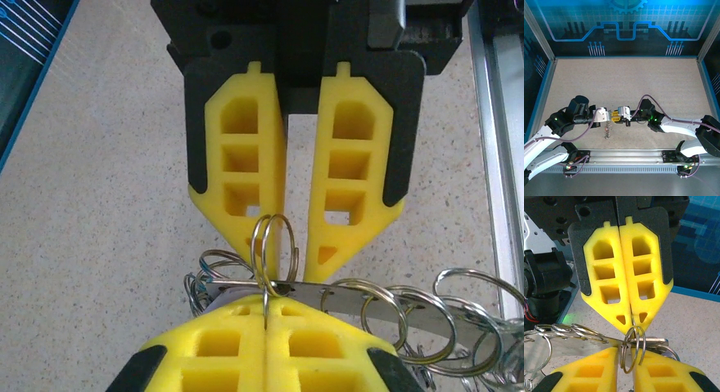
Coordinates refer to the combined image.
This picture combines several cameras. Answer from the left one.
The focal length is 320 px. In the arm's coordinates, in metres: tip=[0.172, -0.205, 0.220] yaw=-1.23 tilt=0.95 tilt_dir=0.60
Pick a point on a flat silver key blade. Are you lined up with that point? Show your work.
Flat silver key blade: at (369, 296)
Spot straight below the gripper: (350, 331)
Offset right in the picture ≈ 0.028 m
Offset up in the picture ≈ 0.006 m
Picture right, in the arm's axes = (cos(yaw), sin(yaw)) = (cos(-1.23), sin(-1.23)) = (0.334, -0.942)
Picture up, in the arm's axes = (-sin(yaw), cos(yaw)) = (0.942, 0.334)
Move = offset right · picture right + offset up · picture up = 0.028 · (0.334, -0.942) + 0.006 · (0.942, 0.334) = (0.015, -0.024) m
Goal = tip + move = (0.172, -0.205) + (0.015, -0.024) = (0.187, -0.229) m
Length of the move = √(0.015² + (-0.024)²) = 0.028 m
Lined up (within 0.02 m)? 0.028 ≥ 0.02, so no
